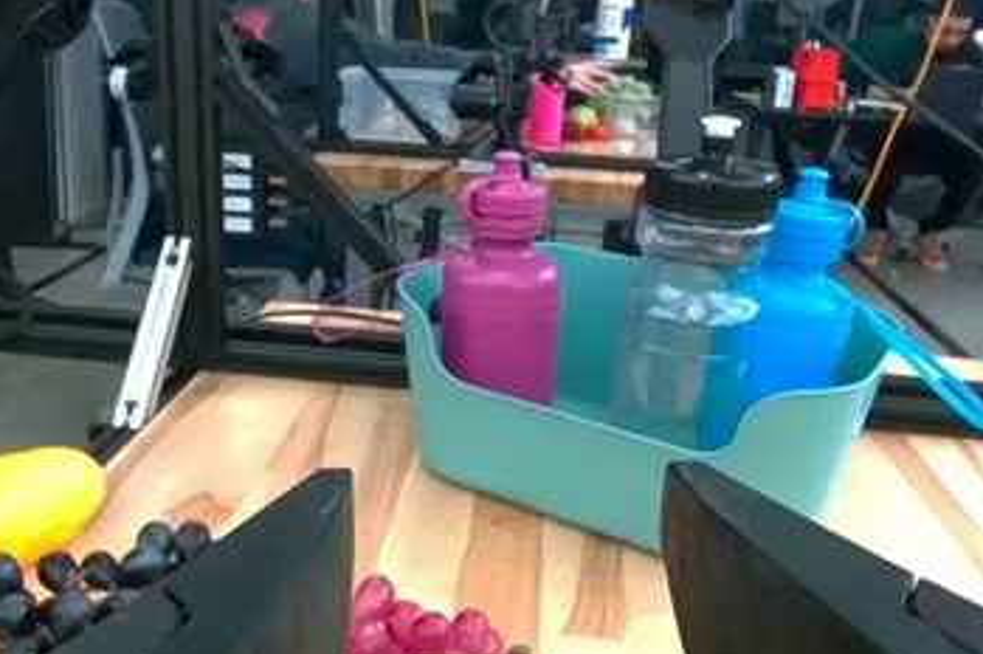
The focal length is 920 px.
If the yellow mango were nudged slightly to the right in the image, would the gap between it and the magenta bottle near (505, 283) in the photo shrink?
yes
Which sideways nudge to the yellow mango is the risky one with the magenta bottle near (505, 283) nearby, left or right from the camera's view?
right
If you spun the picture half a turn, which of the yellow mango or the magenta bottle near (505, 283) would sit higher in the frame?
the yellow mango
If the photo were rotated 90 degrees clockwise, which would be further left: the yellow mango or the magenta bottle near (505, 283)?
the yellow mango
